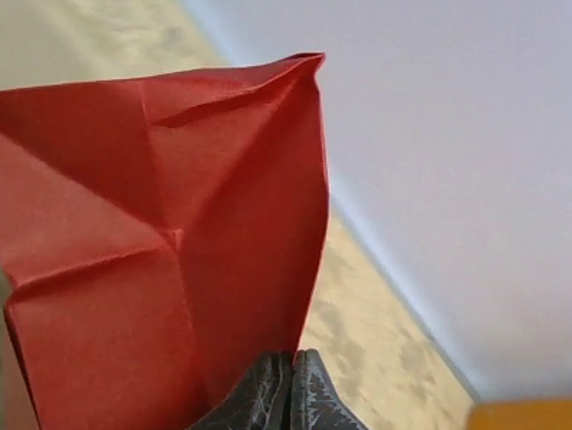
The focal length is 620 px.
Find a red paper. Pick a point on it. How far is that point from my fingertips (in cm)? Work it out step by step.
Where the fingertips would meet: pixel (292, 359), depth: about 14.8 cm
Red paper: pixel (151, 177), depth: about 14.8 cm
Ahead = object depth - fingertip depth = 14.8 - 14.8 = 0.0 cm
Right of the fingertips: about -3.4 cm
Down from the fingertips: about -4.3 cm
Straight-line distance = sqrt(ahead^2 + right^2 + down^2) = sqrt(0.0^2 + (-3.4)^2 + (-4.3)^2) = 5.5 cm
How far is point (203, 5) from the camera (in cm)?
45.7
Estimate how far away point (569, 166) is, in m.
0.45
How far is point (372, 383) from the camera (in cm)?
52.9
